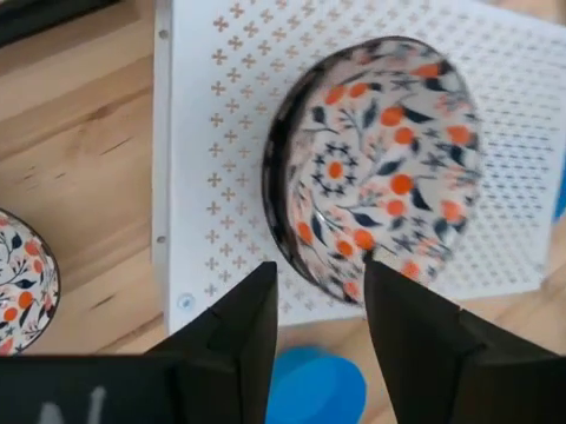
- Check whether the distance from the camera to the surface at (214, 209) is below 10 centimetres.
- No.
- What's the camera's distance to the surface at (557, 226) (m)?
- 0.547 metres.
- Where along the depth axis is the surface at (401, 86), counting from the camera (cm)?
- 17.6 centimetres.
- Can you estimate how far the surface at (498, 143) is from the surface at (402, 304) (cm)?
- 25.7 centimetres.
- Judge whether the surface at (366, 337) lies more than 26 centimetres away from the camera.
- Yes.
